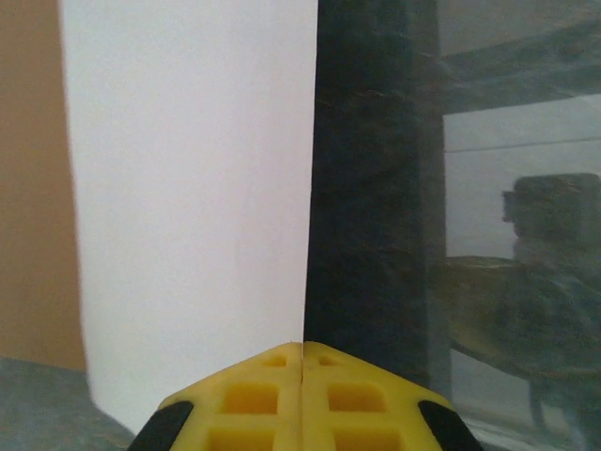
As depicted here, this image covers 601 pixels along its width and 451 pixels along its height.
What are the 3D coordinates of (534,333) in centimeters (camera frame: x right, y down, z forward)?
(8.6, 4.1, 13.6)

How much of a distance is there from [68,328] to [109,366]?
67 mm

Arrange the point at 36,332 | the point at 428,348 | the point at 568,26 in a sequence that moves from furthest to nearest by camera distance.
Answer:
the point at 36,332
the point at 428,348
the point at 568,26

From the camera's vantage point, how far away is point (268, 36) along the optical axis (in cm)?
18.3

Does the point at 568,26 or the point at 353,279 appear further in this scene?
the point at 353,279

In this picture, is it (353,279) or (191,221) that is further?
(191,221)

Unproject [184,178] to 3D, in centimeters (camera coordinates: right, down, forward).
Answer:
(-7.4, -2.7, 22.5)

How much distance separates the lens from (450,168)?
0.15 m

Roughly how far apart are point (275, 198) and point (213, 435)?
134 mm

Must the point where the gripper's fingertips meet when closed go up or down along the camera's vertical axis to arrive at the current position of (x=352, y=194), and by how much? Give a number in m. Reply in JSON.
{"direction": "up", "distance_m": 0.049}

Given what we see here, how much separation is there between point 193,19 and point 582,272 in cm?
22.8

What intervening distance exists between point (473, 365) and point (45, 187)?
359 mm

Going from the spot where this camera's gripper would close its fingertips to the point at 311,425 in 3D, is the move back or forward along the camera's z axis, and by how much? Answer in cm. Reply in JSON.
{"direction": "back", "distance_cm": 3.5}

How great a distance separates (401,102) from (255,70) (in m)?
0.08

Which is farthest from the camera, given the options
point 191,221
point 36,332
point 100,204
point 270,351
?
point 36,332

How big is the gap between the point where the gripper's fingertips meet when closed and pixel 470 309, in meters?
0.09

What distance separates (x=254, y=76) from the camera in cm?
19.0

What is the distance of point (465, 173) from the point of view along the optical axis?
0.480 feet

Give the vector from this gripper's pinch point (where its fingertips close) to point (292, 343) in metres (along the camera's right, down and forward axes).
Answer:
(-0.003, -0.006, -0.004)

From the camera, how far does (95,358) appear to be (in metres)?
0.30

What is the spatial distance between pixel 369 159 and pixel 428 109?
0.03m

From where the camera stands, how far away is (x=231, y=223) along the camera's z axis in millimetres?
204

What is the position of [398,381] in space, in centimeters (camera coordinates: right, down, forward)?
(1.8, 3.1, 7.2)

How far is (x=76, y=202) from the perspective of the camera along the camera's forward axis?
0.980ft

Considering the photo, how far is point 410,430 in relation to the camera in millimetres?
57

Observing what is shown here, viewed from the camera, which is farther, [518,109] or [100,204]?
[100,204]

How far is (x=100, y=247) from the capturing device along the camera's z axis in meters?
0.28
